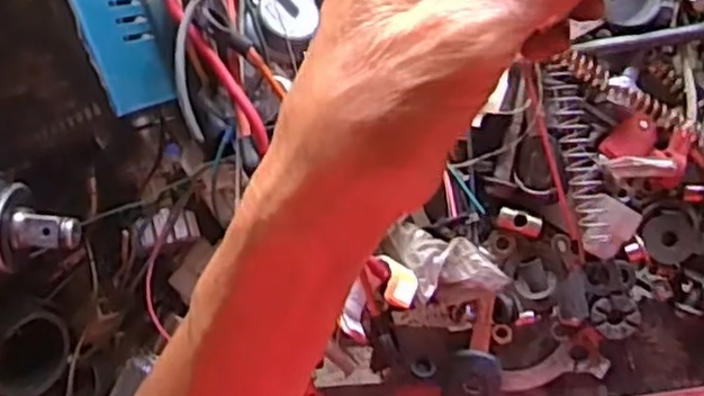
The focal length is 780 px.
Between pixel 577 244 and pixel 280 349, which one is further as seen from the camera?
pixel 577 244

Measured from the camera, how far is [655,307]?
1.267 ft

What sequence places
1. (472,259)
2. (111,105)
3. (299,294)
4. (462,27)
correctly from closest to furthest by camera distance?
1. (462,27)
2. (299,294)
3. (111,105)
4. (472,259)

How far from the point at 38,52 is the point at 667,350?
318mm

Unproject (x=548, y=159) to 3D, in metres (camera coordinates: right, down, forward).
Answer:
(0.094, -0.019, 0.374)

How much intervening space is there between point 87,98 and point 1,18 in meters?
0.049

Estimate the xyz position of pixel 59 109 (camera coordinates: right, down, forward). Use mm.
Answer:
(-119, -36, 315)

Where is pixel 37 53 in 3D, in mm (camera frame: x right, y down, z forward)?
(-126, -58, 310)

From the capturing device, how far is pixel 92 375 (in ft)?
1.274

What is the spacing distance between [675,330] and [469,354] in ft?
0.336

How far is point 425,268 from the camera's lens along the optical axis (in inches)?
14.37

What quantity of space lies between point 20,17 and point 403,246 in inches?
7.66

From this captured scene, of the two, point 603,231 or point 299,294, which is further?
point 603,231

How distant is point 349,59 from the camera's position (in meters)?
0.204

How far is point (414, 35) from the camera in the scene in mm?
198

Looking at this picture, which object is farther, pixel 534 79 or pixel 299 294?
pixel 534 79

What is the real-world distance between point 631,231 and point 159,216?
22.4 centimetres

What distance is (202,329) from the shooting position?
0.886 feet

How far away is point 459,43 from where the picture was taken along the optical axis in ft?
0.636

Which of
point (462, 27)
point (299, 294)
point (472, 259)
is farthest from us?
point (472, 259)

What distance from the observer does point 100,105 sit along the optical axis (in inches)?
12.01

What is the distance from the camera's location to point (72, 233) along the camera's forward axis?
31.6 centimetres

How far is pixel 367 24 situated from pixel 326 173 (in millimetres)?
41
